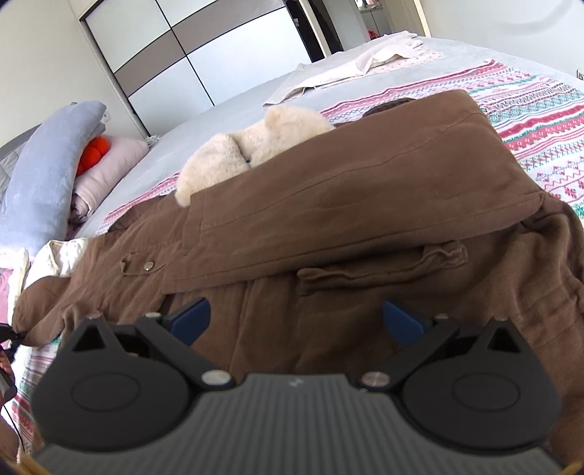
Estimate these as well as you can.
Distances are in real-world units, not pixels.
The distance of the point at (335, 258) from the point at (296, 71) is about 1230 millimetres.
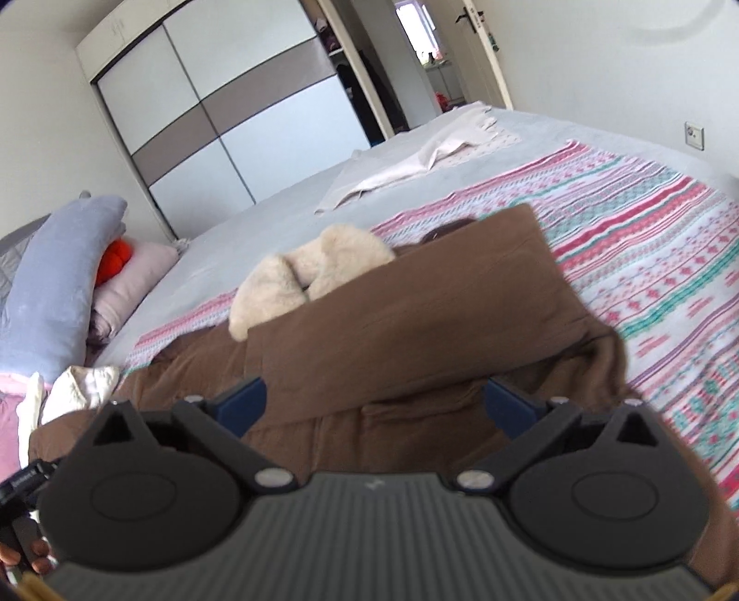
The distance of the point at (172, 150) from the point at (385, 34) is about 2633 millimetres.
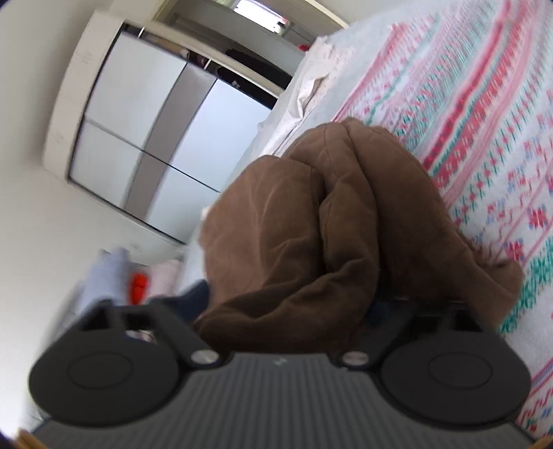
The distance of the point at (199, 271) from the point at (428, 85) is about 900 millimetres.
